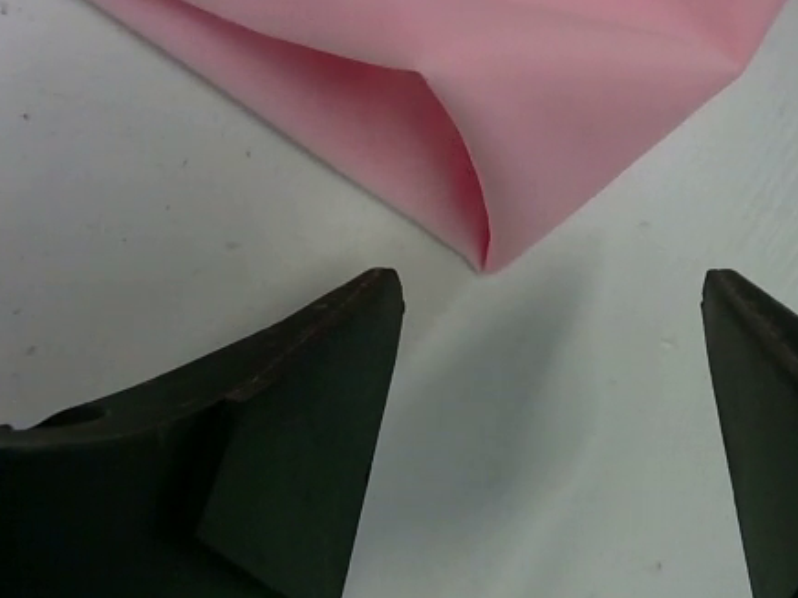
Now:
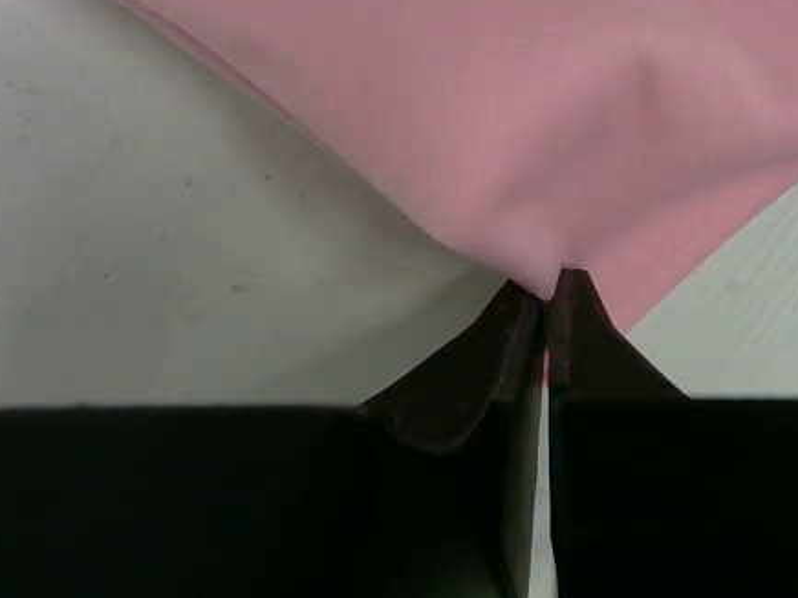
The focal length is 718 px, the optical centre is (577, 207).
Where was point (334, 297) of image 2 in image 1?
[317, 248]
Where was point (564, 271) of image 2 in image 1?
moved
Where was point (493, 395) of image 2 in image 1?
on the gripper
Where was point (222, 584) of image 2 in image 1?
on the gripper
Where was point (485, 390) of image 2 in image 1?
on the gripper
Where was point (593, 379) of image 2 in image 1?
on the gripper
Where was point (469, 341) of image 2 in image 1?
on the gripper
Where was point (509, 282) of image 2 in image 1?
on the gripper
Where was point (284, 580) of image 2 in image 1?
on the gripper
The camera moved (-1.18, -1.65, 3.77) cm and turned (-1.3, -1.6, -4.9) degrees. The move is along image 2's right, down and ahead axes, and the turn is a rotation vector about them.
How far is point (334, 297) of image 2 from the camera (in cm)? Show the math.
Same point in image 1: (317, 248)
Lens distortion: small
Corrected for the turn = (317, 248) rotated by (1.3, 1.6, 4.9) degrees = (338, 210)
Shift in y = 210 - 297 = -87 px
Pixels from centre = 210 - 207 = 3 px
Depth = (focal length · move down - pixels from centre · move ahead) / shift = (718 · (-1.65) - 3 · 3.77) / (-87) = (-1184.7 - 11.31) / (-87) = -1196.01 / (-87) = 13.7 cm
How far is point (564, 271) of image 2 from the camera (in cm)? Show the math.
Same point in image 1: it moved, so can't triangulate
Depth ≈ 13.9 cm
